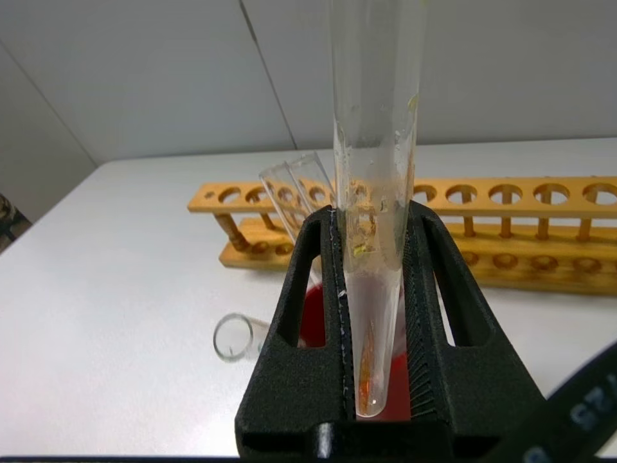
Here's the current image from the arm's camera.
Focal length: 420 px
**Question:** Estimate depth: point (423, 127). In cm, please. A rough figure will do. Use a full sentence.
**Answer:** Relative to the camera, point (423, 127) sits at a depth of 51 cm.

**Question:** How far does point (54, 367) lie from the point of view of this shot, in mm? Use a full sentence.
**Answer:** Measured from the camera, point (54, 367) is 419 mm away.

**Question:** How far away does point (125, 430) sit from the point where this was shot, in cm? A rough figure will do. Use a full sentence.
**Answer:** The estimated depth of point (125, 430) from the camera is 34 cm.

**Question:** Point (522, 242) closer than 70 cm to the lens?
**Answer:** Yes.

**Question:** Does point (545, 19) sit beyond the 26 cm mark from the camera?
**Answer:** Yes.

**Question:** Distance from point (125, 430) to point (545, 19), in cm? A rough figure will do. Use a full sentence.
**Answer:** Measured in 3D, the distance from point (545, 19) to point (125, 430) is 51 cm.

